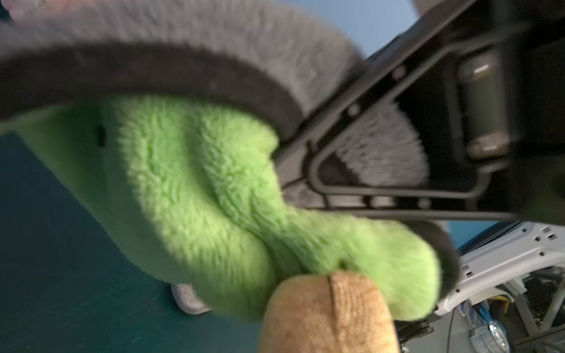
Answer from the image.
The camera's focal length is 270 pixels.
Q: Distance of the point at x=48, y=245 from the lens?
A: The camera is 30.8 centimetres from the point at x=48, y=245.
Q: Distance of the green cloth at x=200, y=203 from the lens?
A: The camera is 6.8 centimetres from the green cloth at x=200, y=203.
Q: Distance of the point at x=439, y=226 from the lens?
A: The camera is 8.1 centimetres from the point at x=439, y=226.
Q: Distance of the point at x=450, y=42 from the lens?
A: The camera is 7.5 centimetres from the point at x=450, y=42.
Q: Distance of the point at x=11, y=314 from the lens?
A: The camera is 25.9 centimetres from the point at x=11, y=314.
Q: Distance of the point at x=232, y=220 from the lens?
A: The camera is 6.9 centimetres from the point at x=232, y=220.
